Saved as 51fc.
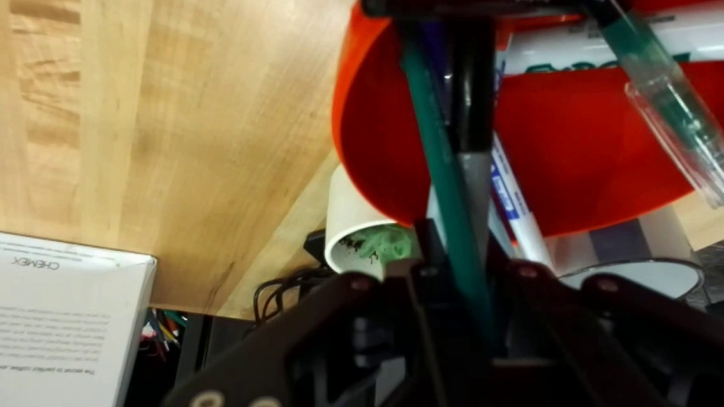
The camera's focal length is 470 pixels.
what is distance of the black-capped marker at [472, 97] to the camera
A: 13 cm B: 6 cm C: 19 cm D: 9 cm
A: 13 cm
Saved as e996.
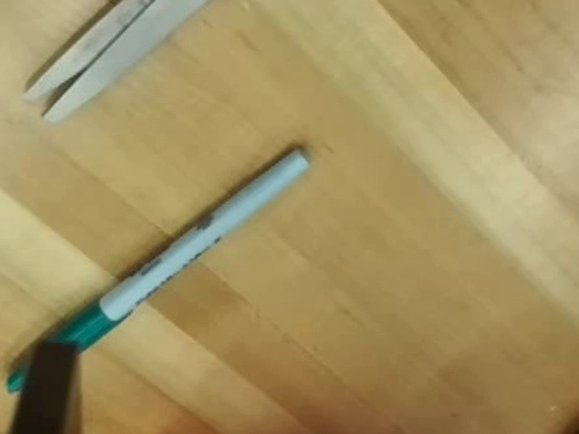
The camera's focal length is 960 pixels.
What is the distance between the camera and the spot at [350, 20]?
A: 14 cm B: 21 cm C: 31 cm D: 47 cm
C: 31 cm
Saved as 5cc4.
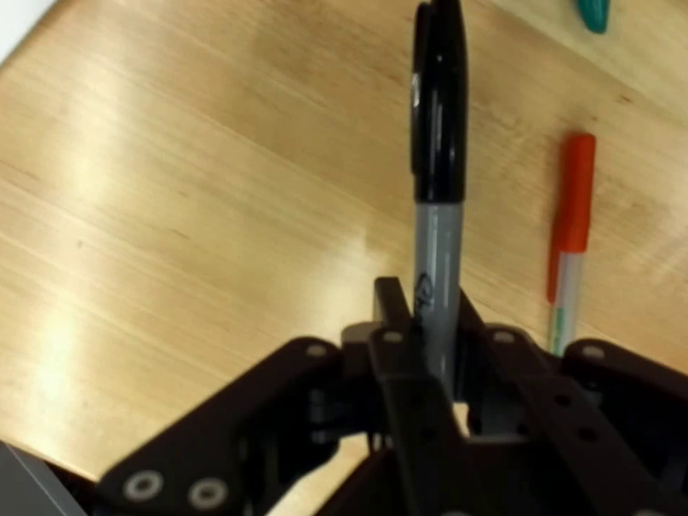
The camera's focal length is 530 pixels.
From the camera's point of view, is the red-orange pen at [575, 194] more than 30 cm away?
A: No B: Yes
A: No
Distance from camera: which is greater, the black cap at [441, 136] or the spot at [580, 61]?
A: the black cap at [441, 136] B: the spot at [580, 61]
B: the spot at [580, 61]
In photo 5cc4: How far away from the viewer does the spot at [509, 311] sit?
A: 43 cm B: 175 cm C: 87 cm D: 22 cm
D: 22 cm
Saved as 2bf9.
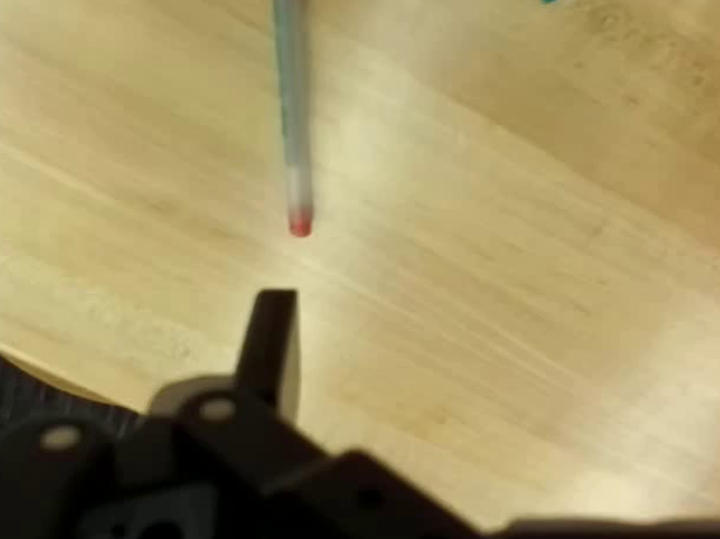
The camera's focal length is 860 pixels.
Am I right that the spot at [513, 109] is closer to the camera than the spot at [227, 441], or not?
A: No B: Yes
A: No
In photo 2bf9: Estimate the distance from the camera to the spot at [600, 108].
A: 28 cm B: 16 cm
A: 28 cm
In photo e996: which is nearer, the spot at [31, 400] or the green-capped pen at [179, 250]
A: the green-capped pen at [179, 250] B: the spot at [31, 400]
B: the spot at [31, 400]
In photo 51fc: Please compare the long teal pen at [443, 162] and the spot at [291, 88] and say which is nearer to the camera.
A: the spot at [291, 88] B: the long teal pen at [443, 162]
B: the long teal pen at [443, 162]
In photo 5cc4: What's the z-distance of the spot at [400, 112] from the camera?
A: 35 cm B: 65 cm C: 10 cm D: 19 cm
D: 19 cm
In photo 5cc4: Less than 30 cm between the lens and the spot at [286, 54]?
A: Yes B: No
A: Yes
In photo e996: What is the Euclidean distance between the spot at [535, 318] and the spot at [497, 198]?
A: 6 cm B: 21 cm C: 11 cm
A: 6 cm
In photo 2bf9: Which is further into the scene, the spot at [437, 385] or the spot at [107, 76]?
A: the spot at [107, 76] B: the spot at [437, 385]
B: the spot at [437, 385]
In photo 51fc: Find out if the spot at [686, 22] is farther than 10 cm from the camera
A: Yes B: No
A: Yes
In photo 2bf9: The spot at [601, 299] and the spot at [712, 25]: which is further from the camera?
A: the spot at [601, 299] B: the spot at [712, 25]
A: the spot at [601, 299]
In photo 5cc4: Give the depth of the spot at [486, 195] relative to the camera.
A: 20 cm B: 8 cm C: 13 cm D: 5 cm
A: 20 cm
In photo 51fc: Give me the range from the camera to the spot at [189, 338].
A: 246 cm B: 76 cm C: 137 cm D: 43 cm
B: 76 cm
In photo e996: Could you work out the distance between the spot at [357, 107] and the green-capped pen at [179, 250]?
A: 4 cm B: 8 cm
B: 8 cm
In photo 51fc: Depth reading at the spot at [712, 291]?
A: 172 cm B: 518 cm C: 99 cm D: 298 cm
D: 298 cm
